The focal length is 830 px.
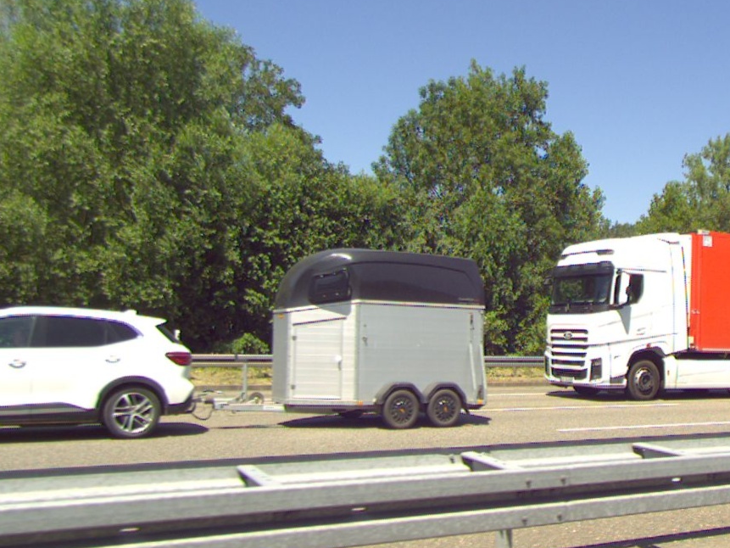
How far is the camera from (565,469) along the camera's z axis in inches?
168

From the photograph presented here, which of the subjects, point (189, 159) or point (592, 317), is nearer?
point (592, 317)

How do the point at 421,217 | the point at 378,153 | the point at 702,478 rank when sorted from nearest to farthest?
1. the point at 702,478
2. the point at 421,217
3. the point at 378,153

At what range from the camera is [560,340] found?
14.0 m

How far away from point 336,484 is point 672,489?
6.85ft

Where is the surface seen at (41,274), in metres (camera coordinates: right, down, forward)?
(-8.40, 0.07, 23.57)

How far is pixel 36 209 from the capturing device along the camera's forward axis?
75.7 feet

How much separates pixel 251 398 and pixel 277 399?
40 centimetres

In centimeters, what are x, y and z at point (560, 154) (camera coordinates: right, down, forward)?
(795, -465, 3352)

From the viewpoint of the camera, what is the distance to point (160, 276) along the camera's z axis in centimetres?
2280

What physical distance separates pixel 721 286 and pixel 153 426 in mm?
14604

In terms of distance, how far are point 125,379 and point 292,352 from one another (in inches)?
88.7

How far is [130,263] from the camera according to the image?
75.6 ft

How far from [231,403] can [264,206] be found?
1469cm

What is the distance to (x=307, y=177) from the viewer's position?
26.5 m

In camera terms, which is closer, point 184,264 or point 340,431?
point 340,431

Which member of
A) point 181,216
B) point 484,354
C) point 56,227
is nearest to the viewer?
point 484,354

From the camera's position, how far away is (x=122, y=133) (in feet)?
76.5

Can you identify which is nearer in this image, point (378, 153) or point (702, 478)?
point (702, 478)

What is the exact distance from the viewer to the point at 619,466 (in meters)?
4.44

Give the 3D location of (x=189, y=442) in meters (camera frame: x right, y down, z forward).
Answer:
(-2.04, 1.93, 10.16)

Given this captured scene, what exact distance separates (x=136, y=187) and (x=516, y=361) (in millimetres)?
12637

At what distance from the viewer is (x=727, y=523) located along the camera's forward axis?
5969 mm
